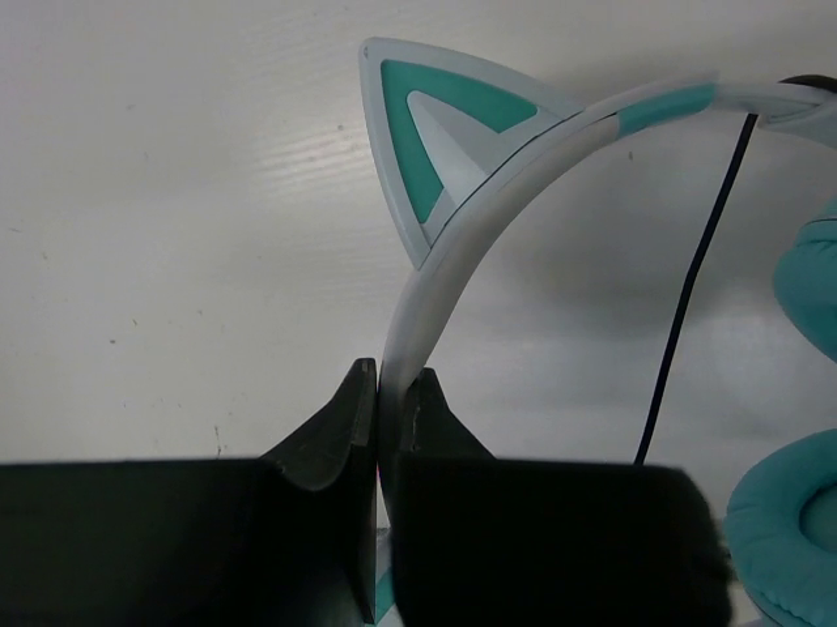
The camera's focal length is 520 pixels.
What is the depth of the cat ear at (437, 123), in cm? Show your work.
True size ~ 4.1 cm
Edge pixels: (363, 46), (489, 177)
Apparent size = sqrt((489 - 363)**2 + (177 - 46)**2) = 182 px
Depth = focal length * true size / apparent size = 520 * 4.1 / 182 = 11.7 cm
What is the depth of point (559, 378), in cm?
29.4
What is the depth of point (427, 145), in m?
0.12
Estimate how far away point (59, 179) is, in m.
0.31
